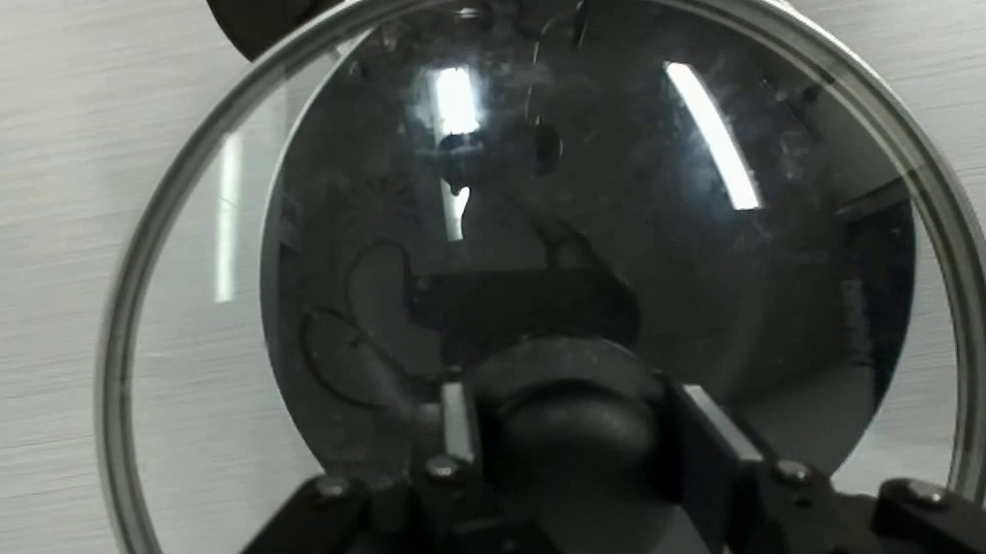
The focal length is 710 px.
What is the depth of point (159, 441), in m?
0.41
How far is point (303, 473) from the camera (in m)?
0.41
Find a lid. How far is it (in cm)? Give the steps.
Position in the image: (632, 173)
Endpoints: (104, 337), (966, 206)
Size in the image = sqrt((966 - 104)^2 + (337 - 206)^2) = 872 px
Real size ≈ 24.3 cm
Depth = focal length * real size / size in the image = 710 * 24.3 / 872 = 19.8 cm
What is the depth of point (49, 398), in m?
0.41
